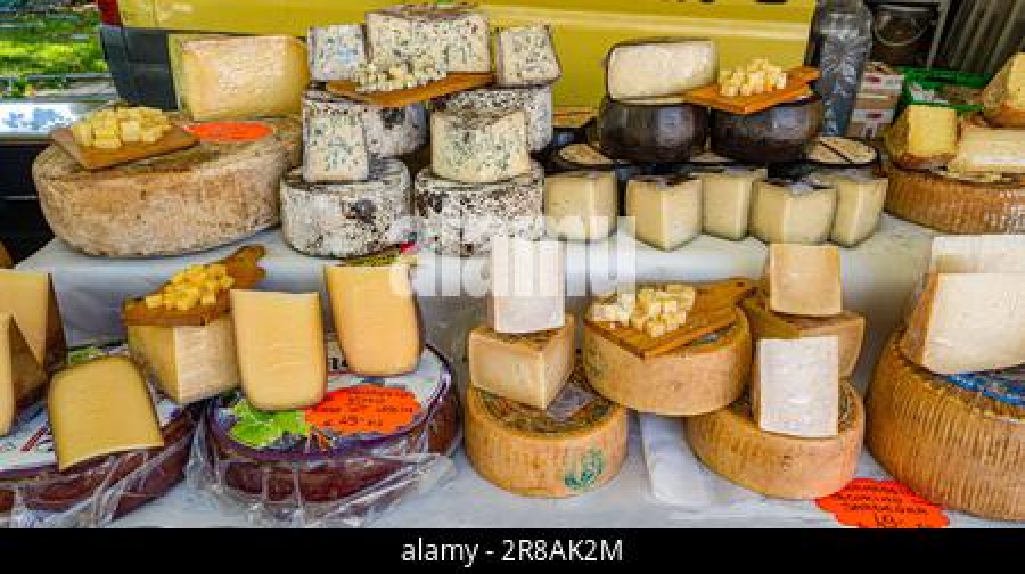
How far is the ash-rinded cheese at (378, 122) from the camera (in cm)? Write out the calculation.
Edge pixels: (302, 99), (427, 117)
Real size ≈ 28.7 cm
Size in pixels = √((427 − 302)² + (117 − 99)²) = 126 px
Focal length ≈ 750 px
Distance = focal length × real size ÷ size in pixels = 750 × 28.7 ÷ 126 = 170.8 cm
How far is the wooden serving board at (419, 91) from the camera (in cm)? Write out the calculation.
Edge pixels: (328, 90), (494, 79)
Real size ≈ 35.4 cm
Size in pixels = √((494 − 328)² + (90 − 79)²) = 166 px
Distance = focal length × real size ÷ size in pixels = 750 × 35.4 ÷ 166 = 159.9 cm
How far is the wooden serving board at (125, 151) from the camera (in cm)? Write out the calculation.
Edge pixels: (52, 142), (197, 140)
Real size ≈ 30.0 cm
Size in pixels = √((197 − 52)² + (142 − 140)²) = 145 px
Distance = focal length × real size ÷ size in pixels = 750 × 30.0 ÷ 145 = 155.2 cm
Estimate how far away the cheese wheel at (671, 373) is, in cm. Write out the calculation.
Edge pixels: (584, 371), (752, 355)
Real size ≈ 29.0 cm
Size in pixels = √((752 − 584)² + (371 − 355)²) = 169 px
Distance = focal length × real size ÷ size in pixels = 750 × 29.0 ÷ 169 = 128.7 cm
